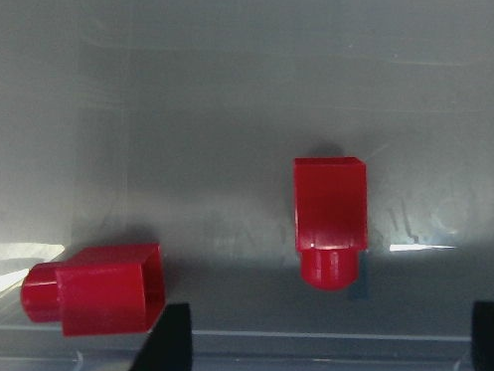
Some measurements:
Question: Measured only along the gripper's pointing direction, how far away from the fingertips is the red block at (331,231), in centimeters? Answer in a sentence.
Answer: Along the tool axis, the red block at (331,231) sits beyond the tool tip by 3.5 cm.

